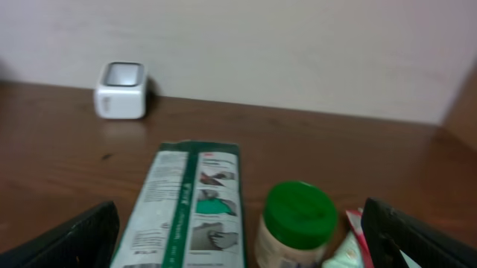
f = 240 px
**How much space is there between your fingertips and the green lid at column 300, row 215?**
Approx. 140 millimetres

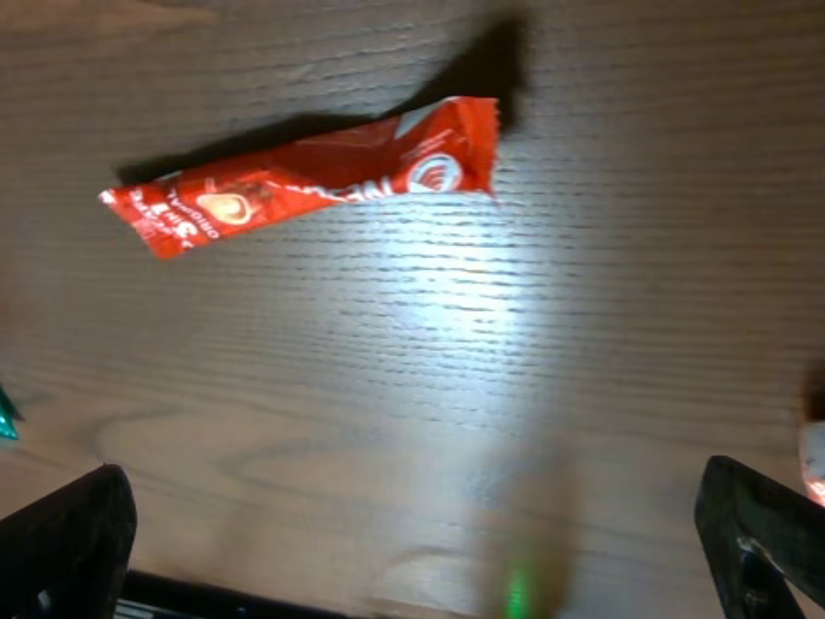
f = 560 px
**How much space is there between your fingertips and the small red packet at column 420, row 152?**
Approx. 91 millimetres

